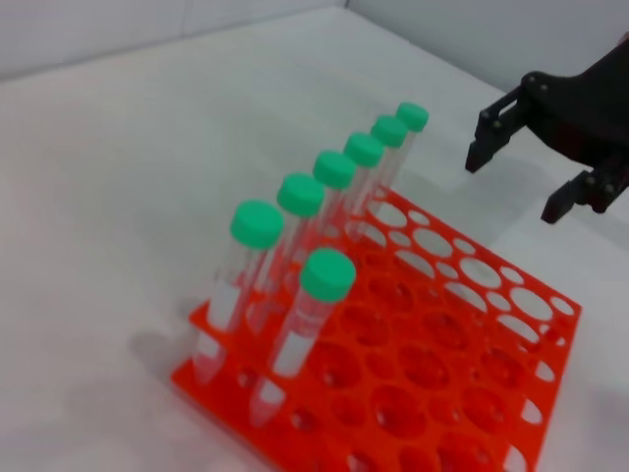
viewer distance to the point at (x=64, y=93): 18.8 inches
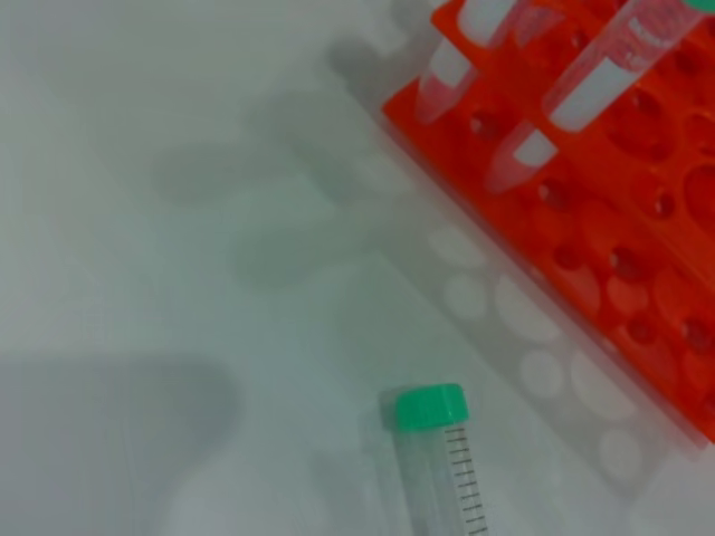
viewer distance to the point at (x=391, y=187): 9.4 inches
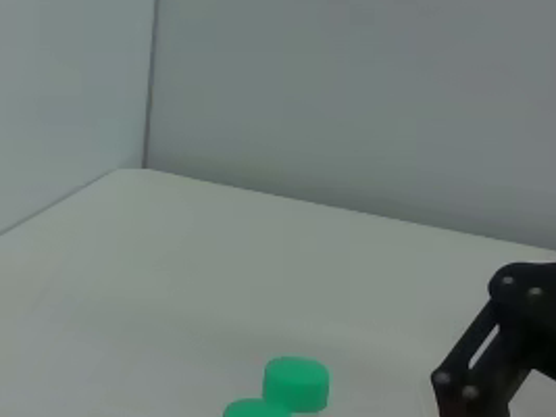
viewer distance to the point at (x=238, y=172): 39.2 inches
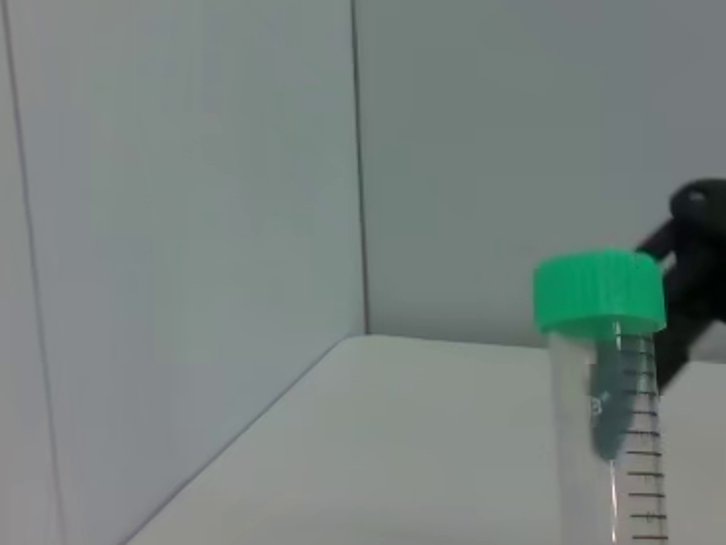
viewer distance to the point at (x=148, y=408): 25.0 inches
